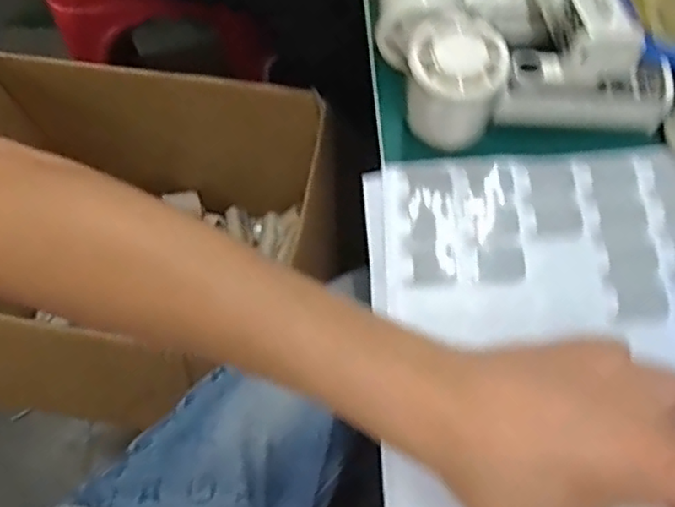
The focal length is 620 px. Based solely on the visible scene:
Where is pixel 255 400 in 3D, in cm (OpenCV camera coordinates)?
(-6.6, 12.1, 52.7)

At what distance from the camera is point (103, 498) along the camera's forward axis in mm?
501

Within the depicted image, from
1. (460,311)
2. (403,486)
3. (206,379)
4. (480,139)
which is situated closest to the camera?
(403,486)

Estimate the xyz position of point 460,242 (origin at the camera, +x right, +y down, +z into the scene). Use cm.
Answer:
(7.3, -0.6, 36.0)

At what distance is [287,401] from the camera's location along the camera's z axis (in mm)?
524

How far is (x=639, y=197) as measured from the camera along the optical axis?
356 millimetres

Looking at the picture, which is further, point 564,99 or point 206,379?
point 206,379

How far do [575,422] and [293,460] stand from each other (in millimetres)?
339

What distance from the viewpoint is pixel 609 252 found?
0.346 m

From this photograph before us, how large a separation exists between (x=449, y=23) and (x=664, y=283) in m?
0.191

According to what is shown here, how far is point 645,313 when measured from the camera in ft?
1.079

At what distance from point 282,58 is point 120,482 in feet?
2.475

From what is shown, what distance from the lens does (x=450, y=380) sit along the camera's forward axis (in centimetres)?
24.7

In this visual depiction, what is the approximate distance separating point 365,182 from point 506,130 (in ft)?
0.312

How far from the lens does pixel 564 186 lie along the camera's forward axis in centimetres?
36.6

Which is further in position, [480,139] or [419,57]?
[480,139]

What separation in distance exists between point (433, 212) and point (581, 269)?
9.1cm

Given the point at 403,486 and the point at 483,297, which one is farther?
the point at 483,297

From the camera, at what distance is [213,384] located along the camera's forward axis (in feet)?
1.826

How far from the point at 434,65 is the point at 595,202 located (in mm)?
125

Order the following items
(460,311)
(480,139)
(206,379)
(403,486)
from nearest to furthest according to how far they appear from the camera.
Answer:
(403,486) < (460,311) < (480,139) < (206,379)

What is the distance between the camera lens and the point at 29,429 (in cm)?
109.4

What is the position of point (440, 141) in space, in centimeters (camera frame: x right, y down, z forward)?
(6.6, -7.0, 38.4)
